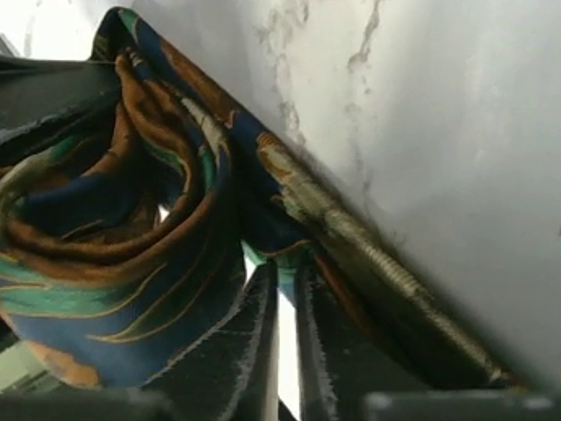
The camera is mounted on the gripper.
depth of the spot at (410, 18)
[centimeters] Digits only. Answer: 7.8
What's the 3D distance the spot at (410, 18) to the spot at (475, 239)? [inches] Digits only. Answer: 1.3
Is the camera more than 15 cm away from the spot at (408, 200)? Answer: no
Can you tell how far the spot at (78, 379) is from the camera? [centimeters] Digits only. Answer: 14.3
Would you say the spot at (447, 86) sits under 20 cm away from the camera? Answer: yes
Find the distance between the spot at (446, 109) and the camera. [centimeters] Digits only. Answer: 8.2
